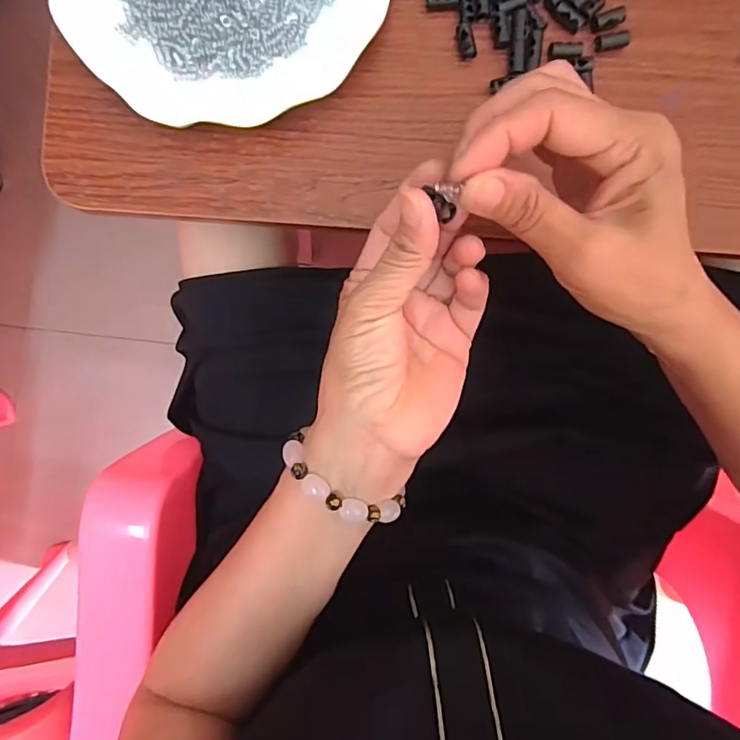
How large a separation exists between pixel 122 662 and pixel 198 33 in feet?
1.28

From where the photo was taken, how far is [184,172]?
29.5cm

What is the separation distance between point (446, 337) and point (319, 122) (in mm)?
149

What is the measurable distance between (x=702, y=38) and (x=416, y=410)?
28.8 centimetres

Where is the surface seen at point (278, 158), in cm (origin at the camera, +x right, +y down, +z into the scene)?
(-5.4, -12.5, 29.8)

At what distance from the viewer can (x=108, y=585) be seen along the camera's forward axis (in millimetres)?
336

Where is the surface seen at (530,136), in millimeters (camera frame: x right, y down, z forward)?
(63, -91, 199)

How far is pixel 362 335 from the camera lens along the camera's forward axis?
0.742ft

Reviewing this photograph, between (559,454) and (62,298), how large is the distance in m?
0.78

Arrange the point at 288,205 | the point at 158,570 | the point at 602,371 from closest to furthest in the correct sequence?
the point at 288,205, the point at 158,570, the point at 602,371

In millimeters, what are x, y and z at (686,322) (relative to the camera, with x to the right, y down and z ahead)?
(138, -22, 228)

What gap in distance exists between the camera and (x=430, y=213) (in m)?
0.21

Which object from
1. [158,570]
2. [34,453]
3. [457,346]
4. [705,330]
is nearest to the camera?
[705,330]

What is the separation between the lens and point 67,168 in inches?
11.54

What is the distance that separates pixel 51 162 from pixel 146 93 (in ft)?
0.24

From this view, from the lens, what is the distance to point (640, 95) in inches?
11.99

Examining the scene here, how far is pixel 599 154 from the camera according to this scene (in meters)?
0.20

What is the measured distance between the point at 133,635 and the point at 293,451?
196 millimetres

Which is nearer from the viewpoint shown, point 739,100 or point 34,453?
point 739,100

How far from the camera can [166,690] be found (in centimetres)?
30.6

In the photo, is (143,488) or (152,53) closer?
(152,53)

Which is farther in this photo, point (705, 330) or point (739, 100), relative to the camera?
point (739, 100)

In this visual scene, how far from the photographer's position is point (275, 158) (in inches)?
11.74
